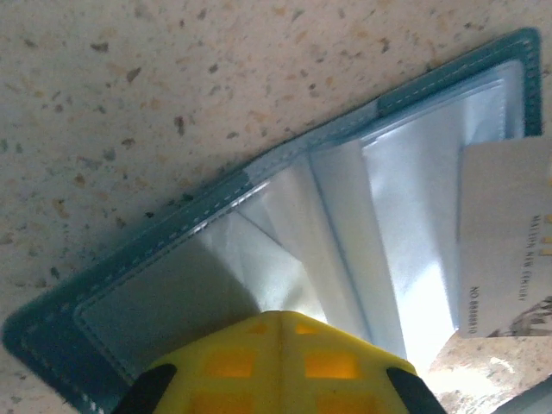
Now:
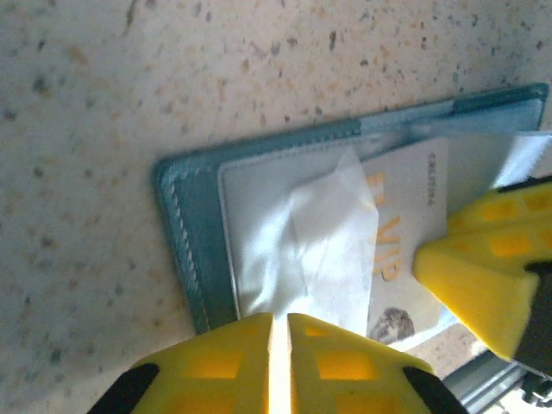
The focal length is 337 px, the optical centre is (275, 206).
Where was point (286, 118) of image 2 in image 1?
[149, 214]
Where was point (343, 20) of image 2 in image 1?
[187, 102]
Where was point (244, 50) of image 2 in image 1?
[73, 167]
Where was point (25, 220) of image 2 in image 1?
out of view
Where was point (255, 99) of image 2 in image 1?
[104, 206]
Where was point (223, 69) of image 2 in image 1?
[55, 190]
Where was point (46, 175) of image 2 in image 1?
out of view
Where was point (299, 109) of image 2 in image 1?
[162, 202]
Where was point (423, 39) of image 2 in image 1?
[310, 87]
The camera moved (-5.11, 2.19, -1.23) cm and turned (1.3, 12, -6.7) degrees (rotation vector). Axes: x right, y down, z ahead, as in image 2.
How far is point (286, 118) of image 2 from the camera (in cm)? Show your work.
Same point in image 1: (149, 214)
Lens distortion: small
With the camera's turn undone = (149, 214) rotated by (-1.3, -12, 6.7) degrees = (60, 202)
Disparity in x = 60 − 286 = -226 px
Pixels from centre = 60 − 275 = -215 px
Depth = (focal length × move right − pixels from centre × move ahead) ÷ disparity = (337 × (-5.11) − (-215) × (-1.23)) ÷ (-226) = (-1722.07 − 264.45) ÷ (-226) = -1986.52 ÷ (-226) = 8.8 cm
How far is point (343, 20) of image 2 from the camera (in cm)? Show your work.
Same point in image 1: (187, 102)
Lens distortion: small
With the camera's turn undone = (187, 102) rotated by (-1.3, -12, 6.7) degrees = (121, 88)
Disparity in x = 121 − 343 = -222 px
Pixels from centre = 121 − 275 = -154 px
Depth = (focal length × move right − pixels from centre × move ahead) ÷ disparity = (337 × (-5.11) − (-154) × (-1.23)) ÷ (-222) = (-1722.07 − 189.42) ÷ (-222) = -1911.49 ÷ (-222) = 8.6 cm
